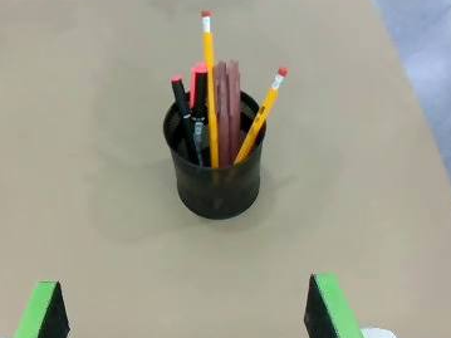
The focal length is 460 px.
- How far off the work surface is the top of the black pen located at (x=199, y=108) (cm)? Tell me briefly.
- The top of the black pen located at (x=199, y=108) is 11.7 cm above the work surface.
